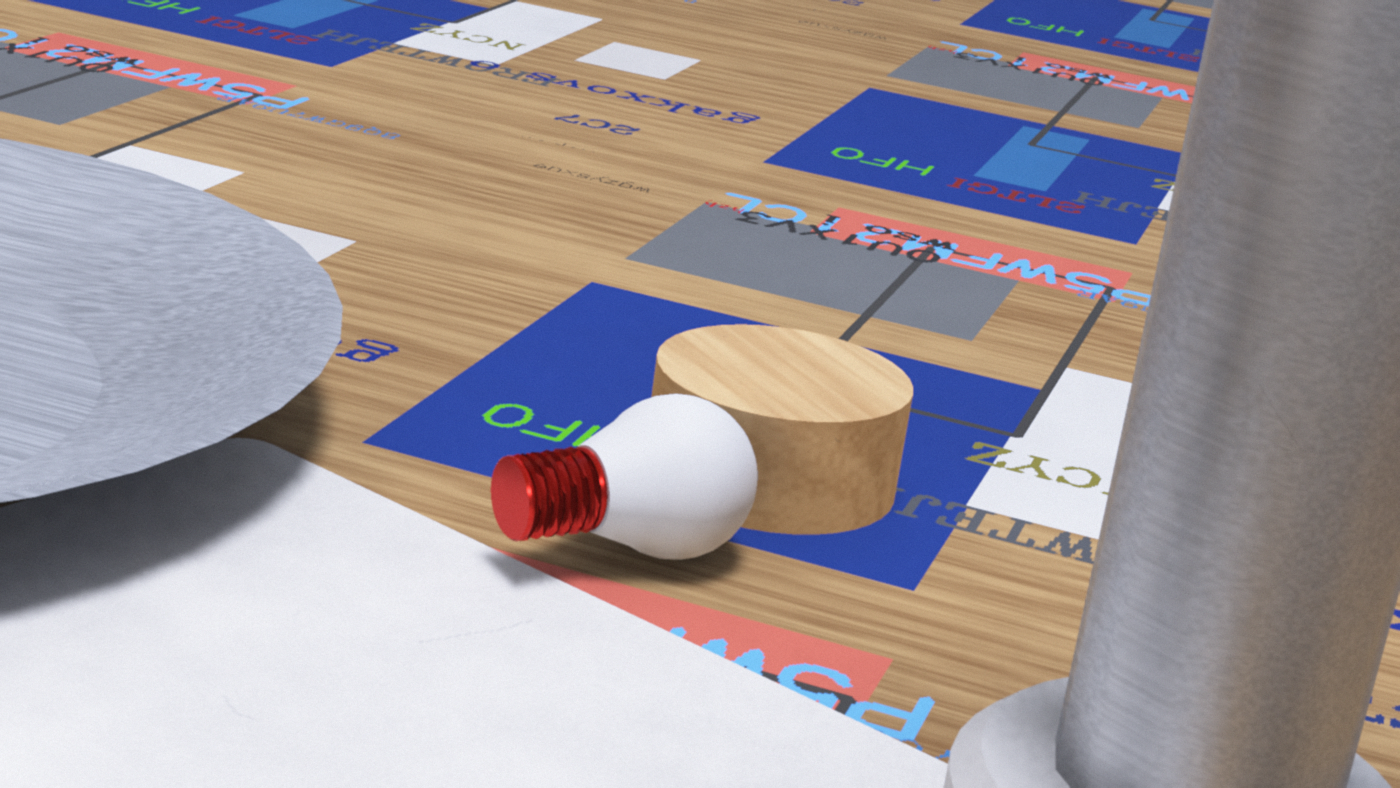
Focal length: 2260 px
Query: Which has the larger distance to the camera, point (1381, 562) or the bulb seen at (637, 481)?
Result: The bulb seen at (637, 481).
Query: Is the cylinder seen at (800, 419) out past 32 centimetres from the camera?
Result: Yes.
Query: does point (914, 381) sit further than 74 centimetres away from the lens
Result: No.
Query: Compute the depth of point (1105, 512) in camera coordinates. In centimeters, please. Round it.
Result: 31 centimetres.
Query: Estimate the real-world distance between point (914, 381) and point (312, 551). In centimeters, please. Round it.
Result: 19 centimetres.
Query: What's the 3D distance the bulb seen at (637, 481) to the cylinder seen at (800, 419) (centimeters)? Round it.
Result: 5 centimetres.
